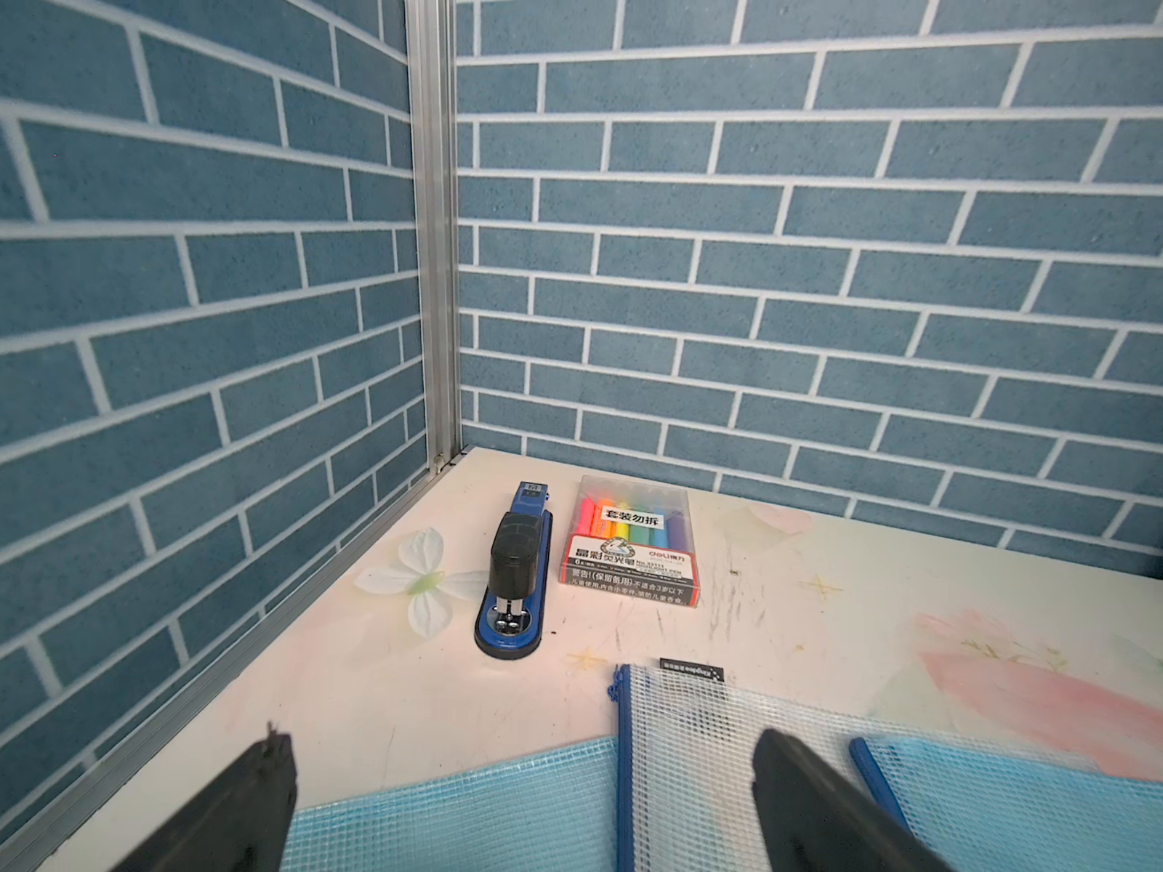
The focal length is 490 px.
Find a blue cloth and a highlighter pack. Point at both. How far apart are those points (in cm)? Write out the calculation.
Blue cloth: pixel (999, 812), depth ~ 22.3 cm
Highlighter pack: pixel (632, 522), depth ~ 39.7 cm
Offset across the image ~ 16.7 cm
Depth offset = 39.7 - 22.3 = 17.4 cm
Straight-line distance = sqrt(offset across the image**2 + depth offset**2) = sqrt(16.7**2 + 17.4**2) = 24.1 cm
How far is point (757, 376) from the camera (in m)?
0.450
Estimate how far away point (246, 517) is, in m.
0.333
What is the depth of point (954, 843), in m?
0.211
